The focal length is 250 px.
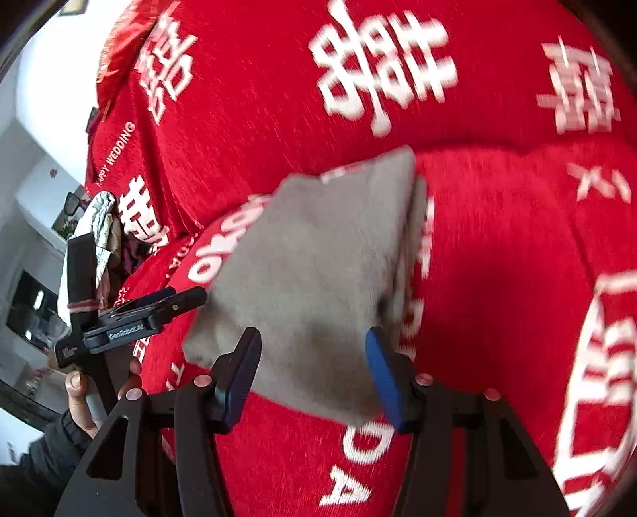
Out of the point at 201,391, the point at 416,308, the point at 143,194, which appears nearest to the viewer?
the point at 201,391

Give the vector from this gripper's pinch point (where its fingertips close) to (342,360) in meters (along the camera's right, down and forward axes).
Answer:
(0.020, 0.025, 0.032)

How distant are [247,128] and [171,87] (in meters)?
0.223

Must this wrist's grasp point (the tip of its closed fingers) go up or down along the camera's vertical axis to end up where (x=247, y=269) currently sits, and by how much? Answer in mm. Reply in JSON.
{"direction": "up", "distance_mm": 39}

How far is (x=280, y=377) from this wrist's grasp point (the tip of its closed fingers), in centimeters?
6.9

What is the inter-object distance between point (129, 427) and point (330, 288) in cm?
16.5

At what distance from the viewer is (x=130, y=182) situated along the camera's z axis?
618 millimetres

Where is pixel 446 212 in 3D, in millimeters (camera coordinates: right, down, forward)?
(131, -58, 209)

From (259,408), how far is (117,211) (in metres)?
1.054

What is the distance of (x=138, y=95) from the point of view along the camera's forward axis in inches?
14.66

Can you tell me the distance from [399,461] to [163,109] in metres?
0.654

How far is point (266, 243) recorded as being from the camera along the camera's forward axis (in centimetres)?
26.1

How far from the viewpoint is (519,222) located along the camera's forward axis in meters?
0.162

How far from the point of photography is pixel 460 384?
12.0 centimetres

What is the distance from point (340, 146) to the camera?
32.9 cm

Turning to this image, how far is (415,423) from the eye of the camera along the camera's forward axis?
0.061 metres

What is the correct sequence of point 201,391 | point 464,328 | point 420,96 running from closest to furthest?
1. point 201,391
2. point 464,328
3. point 420,96

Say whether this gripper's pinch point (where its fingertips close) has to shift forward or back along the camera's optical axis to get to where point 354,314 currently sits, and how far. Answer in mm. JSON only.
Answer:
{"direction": "forward", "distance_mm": 43}

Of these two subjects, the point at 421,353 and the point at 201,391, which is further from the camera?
the point at 421,353

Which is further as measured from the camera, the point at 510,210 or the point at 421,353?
the point at 510,210

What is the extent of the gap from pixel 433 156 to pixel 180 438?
0.372m

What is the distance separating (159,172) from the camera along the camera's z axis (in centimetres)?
53.9

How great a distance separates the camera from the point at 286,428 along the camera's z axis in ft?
0.527

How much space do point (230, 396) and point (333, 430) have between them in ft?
0.353

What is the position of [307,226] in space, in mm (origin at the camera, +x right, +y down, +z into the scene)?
(-5, -47, 252)

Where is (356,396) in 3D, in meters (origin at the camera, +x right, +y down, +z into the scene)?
(0.029, 0.082, 0.144)

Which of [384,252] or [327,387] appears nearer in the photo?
[327,387]
